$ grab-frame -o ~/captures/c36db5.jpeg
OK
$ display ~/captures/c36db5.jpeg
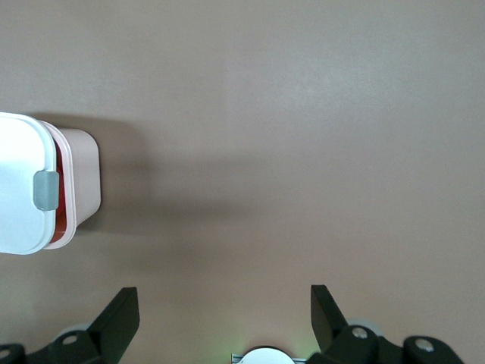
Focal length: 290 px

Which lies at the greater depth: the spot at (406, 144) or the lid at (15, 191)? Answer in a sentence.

Looking at the spot at (406, 144) and the lid at (15, 191), the one further back is the spot at (406, 144).

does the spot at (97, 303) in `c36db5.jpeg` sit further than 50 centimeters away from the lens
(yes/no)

yes

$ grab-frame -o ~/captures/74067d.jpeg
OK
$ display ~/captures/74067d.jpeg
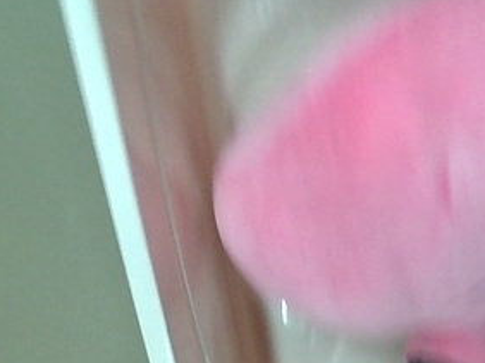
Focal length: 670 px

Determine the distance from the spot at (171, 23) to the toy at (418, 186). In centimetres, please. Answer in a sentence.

The distance of the spot at (171, 23) from the toy at (418, 186) is about 16.6 centimeters.

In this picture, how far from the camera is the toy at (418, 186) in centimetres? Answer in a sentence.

The toy at (418, 186) lies at roughly 27.4 centimeters from the camera.

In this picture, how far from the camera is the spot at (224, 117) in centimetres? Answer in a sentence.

As far as I can tell, the spot at (224, 117) is 39.3 centimeters from the camera.

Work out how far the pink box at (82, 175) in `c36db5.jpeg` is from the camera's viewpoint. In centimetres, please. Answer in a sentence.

The distance between the lens and the pink box at (82, 175) in `c36db5.jpeg` is 56.2 centimeters.

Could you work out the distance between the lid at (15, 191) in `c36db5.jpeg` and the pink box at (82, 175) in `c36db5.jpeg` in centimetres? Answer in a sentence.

Between the lid at (15, 191) in `c36db5.jpeg` and the pink box at (82, 175) in `c36db5.jpeg`, the distance is 10.8 centimeters.

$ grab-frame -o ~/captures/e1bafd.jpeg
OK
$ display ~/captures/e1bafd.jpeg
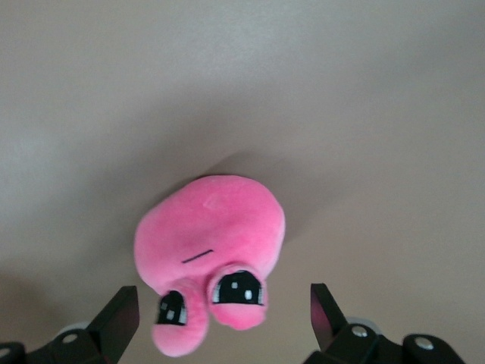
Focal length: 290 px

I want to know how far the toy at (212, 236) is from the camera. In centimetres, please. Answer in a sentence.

The photo places the toy at (212, 236) at a depth of 30.6 centimeters.

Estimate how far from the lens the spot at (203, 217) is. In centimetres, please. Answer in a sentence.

Seen from the camera, the spot at (203, 217) lies at a depth of 31.4 centimeters.

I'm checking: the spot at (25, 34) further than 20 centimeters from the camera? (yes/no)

yes

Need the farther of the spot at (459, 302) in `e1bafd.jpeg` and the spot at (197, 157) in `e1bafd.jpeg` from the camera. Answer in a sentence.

Of the spot at (459, 302) in `e1bafd.jpeg` and the spot at (197, 157) in `e1bafd.jpeg`, the one sitting further away is the spot at (459, 302) in `e1bafd.jpeg`.

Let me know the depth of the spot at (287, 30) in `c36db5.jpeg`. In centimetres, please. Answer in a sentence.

From the lens, the spot at (287, 30) in `c36db5.jpeg` is about 55.8 centimeters away.

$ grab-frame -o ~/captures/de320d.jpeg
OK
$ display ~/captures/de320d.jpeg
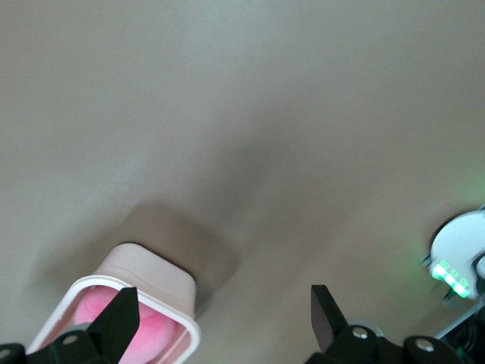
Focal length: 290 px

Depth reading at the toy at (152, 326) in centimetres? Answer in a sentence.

The estimated depth of the toy at (152, 326) from the camera is 54.2 centimeters.

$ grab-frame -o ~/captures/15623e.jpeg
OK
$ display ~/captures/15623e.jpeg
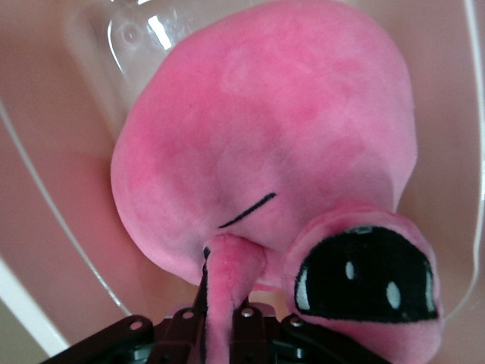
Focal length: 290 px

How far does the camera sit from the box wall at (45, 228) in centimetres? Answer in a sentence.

The camera is separated from the box wall at (45, 228) by 13.3 centimeters.

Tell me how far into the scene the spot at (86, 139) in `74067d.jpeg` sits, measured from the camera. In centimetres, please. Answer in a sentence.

In camera coordinates, the spot at (86, 139) in `74067d.jpeg` has a depth of 42.2 centimeters.

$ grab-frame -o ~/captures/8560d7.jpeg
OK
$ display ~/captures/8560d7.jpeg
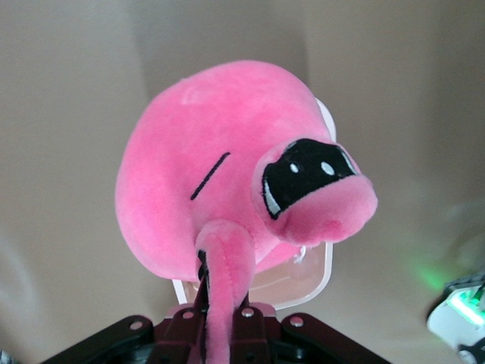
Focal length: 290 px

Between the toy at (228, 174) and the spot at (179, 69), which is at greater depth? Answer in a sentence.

Checking the toy at (228, 174) against the spot at (179, 69), the farther from the camera turns out to be the spot at (179, 69).

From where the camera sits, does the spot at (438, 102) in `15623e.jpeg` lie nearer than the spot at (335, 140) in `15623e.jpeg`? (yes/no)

no

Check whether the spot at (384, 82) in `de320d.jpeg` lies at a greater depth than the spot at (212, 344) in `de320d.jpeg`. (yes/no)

no

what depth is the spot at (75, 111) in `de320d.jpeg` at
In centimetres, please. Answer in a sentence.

The camera is separated from the spot at (75, 111) in `de320d.jpeg` by 49.2 centimeters.

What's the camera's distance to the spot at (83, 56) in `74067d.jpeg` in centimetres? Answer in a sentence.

Seen from the camera, the spot at (83, 56) in `74067d.jpeg` lies at a depth of 26.2 centimeters.

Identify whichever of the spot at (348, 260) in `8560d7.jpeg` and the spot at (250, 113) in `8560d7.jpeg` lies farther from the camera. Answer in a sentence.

Of the spot at (348, 260) in `8560d7.jpeg` and the spot at (250, 113) in `8560d7.jpeg`, the one with the larger depth is the spot at (348, 260) in `8560d7.jpeg`.

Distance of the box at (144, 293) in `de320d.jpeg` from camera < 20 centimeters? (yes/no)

no

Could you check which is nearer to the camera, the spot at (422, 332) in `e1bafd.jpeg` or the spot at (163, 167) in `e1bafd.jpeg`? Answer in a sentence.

Of the two, the spot at (422, 332) in `e1bafd.jpeg` and the spot at (163, 167) in `e1bafd.jpeg`, the one nearest the camera is the spot at (163, 167) in `e1bafd.jpeg`.

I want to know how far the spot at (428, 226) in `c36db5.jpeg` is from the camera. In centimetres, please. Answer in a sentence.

The camera sees the spot at (428, 226) in `c36db5.jpeg` at a depth of 61.4 centimeters.

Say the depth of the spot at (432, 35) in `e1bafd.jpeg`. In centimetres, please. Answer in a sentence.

Seen from the camera, the spot at (432, 35) in `e1bafd.jpeg` lies at a depth of 38.0 centimeters.

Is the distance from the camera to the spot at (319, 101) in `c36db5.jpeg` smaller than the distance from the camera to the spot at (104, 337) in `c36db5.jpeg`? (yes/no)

no

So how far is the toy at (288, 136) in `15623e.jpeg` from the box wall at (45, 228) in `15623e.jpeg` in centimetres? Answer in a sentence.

The vector from the toy at (288, 136) in `15623e.jpeg` to the box wall at (45, 228) in `15623e.jpeg` has a length of 11.7 centimeters.

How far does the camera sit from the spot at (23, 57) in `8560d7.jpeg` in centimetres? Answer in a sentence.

The photo places the spot at (23, 57) in `8560d7.jpeg` at a depth of 38.8 centimeters.

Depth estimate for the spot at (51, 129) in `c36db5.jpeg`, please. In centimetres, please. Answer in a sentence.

The photo places the spot at (51, 129) in `c36db5.jpeg` at a depth of 49.6 centimeters.

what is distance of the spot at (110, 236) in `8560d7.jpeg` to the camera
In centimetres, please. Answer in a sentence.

The photo places the spot at (110, 236) in `8560d7.jpeg` at a depth of 51.4 centimeters.

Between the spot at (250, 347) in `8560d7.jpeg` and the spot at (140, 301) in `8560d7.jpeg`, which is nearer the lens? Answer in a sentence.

Of the spot at (250, 347) in `8560d7.jpeg` and the spot at (140, 301) in `8560d7.jpeg`, the one nearer the lens is the spot at (250, 347) in `8560d7.jpeg`.

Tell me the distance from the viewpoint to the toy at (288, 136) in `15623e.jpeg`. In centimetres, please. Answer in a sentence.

Looking through the camera, the toy at (288, 136) in `15623e.jpeg` is about 12.6 centimeters away.

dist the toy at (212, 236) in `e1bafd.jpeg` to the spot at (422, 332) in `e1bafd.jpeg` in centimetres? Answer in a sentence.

The distance separating the toy at (212, 236) in `e1bafd.jpeg` and the spot at (422, 332) in `e1bafd.jpeg` is roughly 51.3 centimeters.

